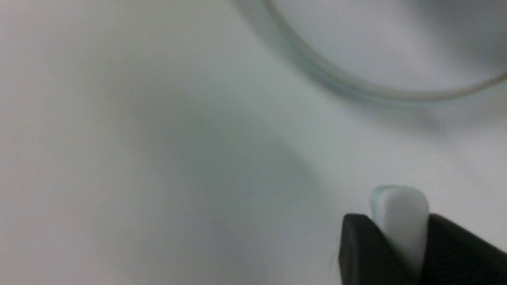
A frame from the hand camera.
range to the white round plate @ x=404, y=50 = 7 in
